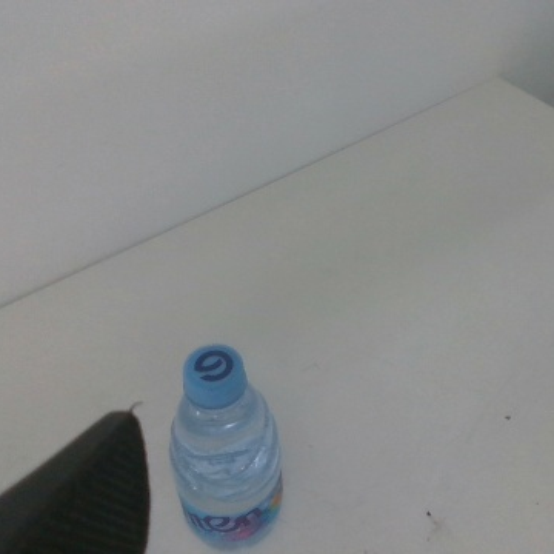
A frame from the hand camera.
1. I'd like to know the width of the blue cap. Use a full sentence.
The physical width of the blue cap comes out to 3.1cm.
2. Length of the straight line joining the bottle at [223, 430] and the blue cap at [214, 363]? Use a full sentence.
Going straight from the bottle at [223, 430] to the blue cap at [214, 363] covers 4.0cm.
